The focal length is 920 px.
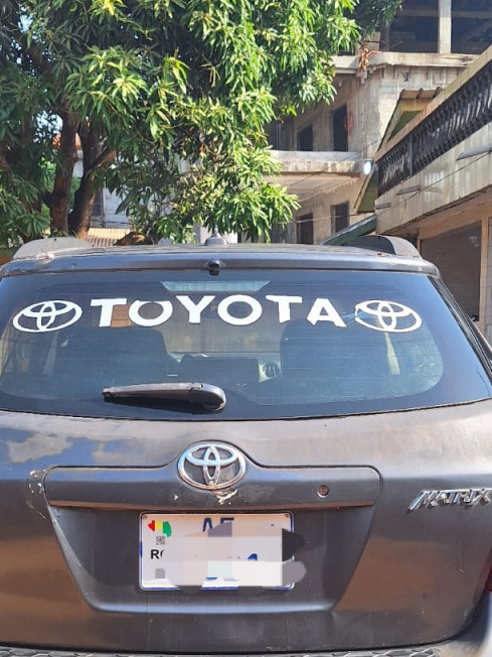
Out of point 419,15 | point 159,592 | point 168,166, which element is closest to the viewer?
point 159,592

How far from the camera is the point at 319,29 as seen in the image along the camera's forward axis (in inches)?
455

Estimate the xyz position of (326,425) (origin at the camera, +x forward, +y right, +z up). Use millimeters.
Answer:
(1984, 174, -212)

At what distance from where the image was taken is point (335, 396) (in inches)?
81.6

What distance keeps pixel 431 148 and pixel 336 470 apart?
40.6 ft

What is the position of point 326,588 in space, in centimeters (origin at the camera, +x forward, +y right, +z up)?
(188, 17, -54)

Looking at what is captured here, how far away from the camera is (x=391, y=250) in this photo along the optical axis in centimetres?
273

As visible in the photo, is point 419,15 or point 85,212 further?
point 419,15

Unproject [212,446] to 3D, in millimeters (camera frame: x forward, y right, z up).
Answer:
(1905, -70, -248)

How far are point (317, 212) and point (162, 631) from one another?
24.6 m

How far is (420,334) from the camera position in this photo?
225 cm

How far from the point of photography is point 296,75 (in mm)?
11221

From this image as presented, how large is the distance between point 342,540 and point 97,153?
11.5m

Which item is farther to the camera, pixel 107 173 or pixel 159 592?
pixel 107 173

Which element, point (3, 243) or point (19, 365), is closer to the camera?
point (19, 365)

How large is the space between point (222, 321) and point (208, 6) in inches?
305

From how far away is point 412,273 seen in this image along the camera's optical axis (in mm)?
2410

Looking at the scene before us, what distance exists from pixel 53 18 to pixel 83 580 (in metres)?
8.94

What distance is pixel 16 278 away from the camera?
238 centimetres

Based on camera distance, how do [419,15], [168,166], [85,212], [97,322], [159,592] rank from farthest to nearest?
[419,15] → [85,212] → [168,166] → [97,322] → [159,592]

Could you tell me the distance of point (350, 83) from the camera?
23262 mm

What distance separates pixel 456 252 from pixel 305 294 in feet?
51.9

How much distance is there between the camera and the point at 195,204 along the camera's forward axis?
11.0m
